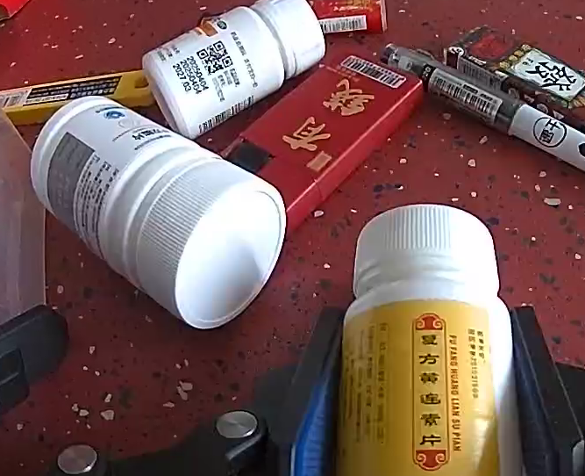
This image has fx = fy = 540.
Looking through the camera, the point at [266, 465] is about 77 millimeters away.
Between the point at [224, 188] and the point at [78, 268], the object deeper in the scene is the point at [78, 268].
The point at [523, 154] appears at a camera distance of 152 millimeters.
